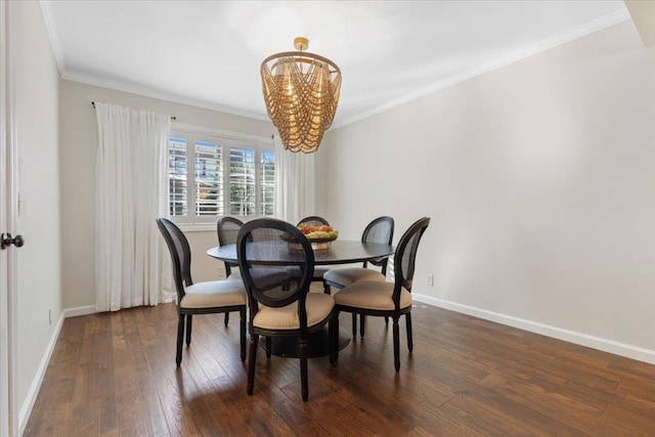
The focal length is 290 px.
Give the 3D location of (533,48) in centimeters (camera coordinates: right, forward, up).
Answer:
(179, 254, 147)

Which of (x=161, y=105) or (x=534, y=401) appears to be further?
(x=161, y=105)

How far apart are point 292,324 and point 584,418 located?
1.59m

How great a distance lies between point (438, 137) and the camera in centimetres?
329

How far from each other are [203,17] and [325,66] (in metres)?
0.97

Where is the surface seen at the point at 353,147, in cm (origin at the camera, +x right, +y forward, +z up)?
(39, 444, 107)

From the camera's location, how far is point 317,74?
83.4 inches

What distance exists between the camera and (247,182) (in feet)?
13.7

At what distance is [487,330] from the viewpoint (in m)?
2.64

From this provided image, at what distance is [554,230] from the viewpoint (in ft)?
8.10

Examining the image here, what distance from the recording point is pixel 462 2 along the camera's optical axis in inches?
79.4

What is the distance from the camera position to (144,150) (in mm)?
3285

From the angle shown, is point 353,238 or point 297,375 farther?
point 353,238

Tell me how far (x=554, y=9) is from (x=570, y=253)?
5.99ft

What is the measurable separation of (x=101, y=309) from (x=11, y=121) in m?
2.51

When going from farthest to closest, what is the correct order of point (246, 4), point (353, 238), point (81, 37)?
point (353, 238) → point (81, 37) → point (246, 4)

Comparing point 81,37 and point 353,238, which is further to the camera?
point 353,238

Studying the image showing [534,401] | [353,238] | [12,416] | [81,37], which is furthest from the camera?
[353,238]

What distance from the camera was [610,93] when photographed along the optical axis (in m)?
2.19

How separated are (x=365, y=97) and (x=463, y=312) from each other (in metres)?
2.74

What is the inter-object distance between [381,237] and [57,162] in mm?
3146

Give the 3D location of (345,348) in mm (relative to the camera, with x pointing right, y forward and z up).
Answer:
(140, 2287, -1012)

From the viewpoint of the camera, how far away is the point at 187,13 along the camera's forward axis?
212 cm
